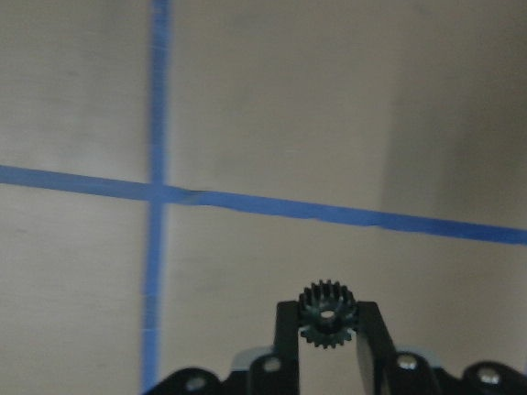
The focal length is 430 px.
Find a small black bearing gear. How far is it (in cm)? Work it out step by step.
Pixel: (326, 303)
Edge pixels: (326, 281), (330, 346)
Apparent size = √((330 − 326)² + (346 − 281)²) = 65 px
Actual size ≈ 2.1 cm
Depth = focal length × actual size / apparent size = 430 × 2.1 / 65 = 13.9 cm
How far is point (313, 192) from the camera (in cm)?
23.8
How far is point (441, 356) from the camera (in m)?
0.26
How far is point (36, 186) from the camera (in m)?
0.23
